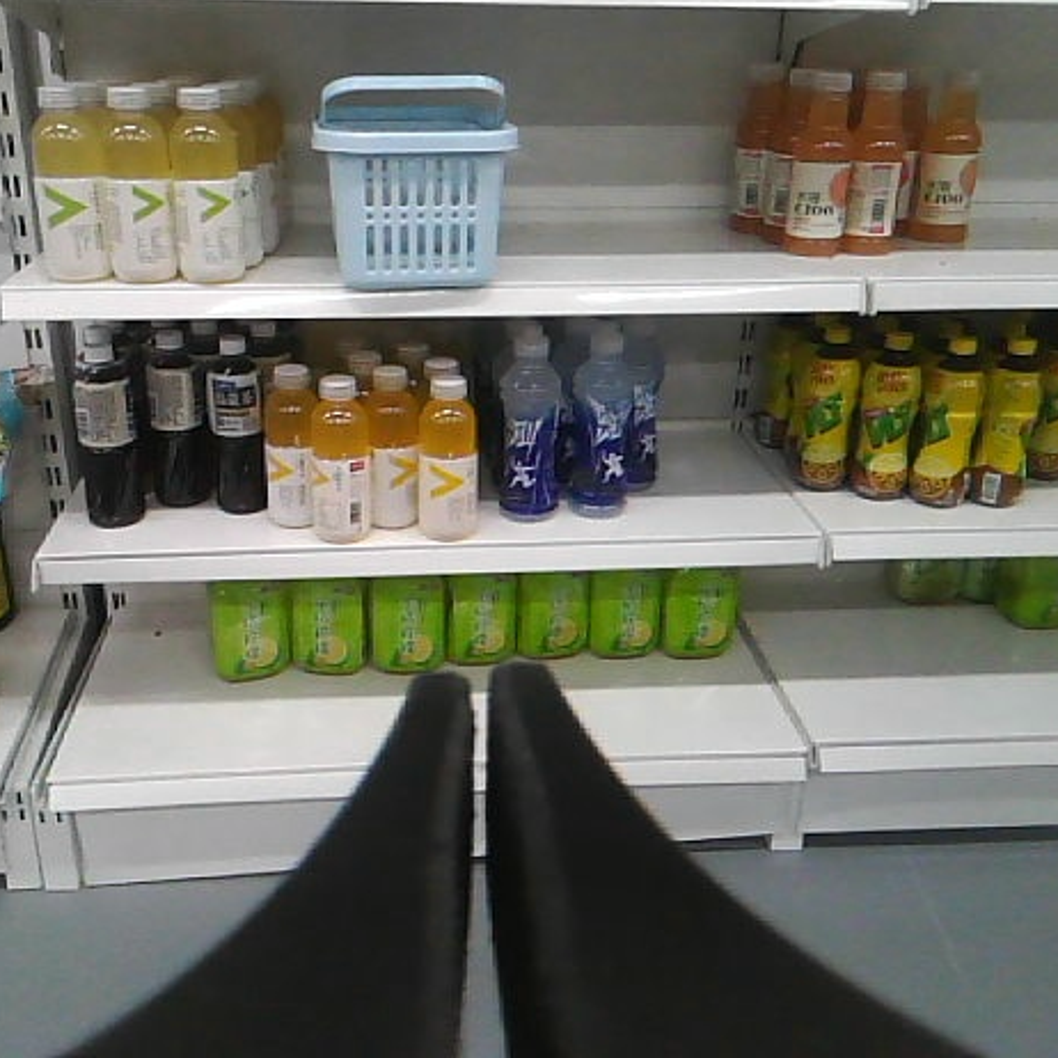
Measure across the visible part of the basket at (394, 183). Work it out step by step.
True size ≈ 16.5 cm
Endpoints: (330, 183), (502, 183)
Size in pixels = 502 - 330 = 172 px
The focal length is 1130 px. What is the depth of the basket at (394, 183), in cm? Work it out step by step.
Depth = focal length * true size / size in pixels = 1130 * 16.5 / 172 = 108.4 cm
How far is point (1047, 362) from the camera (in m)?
1.403
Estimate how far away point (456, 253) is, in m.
1.119
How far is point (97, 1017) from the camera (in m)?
1.183
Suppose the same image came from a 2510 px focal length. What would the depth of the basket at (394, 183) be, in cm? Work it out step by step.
Depth = focal length * true size / size in pixels = 2510 * 16.5 / 172 = 240.8 cm
